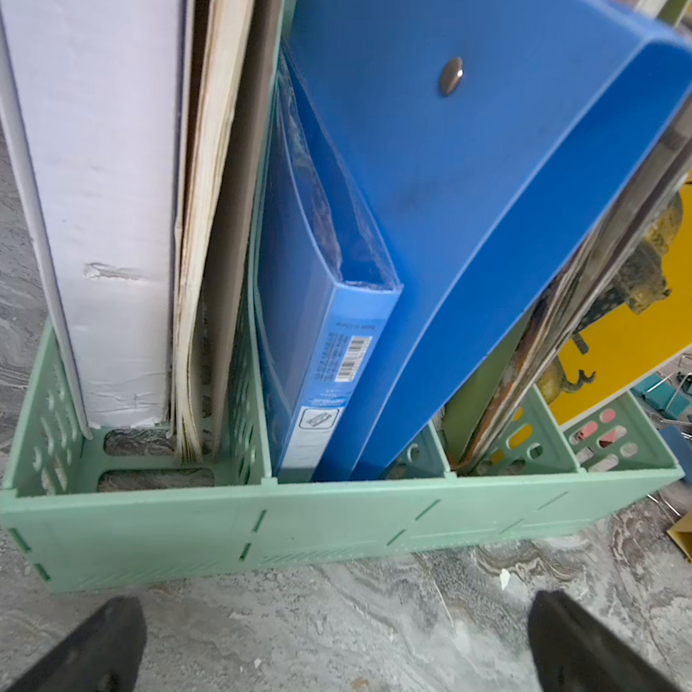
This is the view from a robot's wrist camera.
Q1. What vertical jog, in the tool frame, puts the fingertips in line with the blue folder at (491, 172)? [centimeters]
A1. up: 8.5 centimeters

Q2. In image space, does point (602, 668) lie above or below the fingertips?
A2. below

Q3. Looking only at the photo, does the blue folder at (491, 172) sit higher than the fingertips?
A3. yes

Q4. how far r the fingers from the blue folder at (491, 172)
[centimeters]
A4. 9.9 centimeters

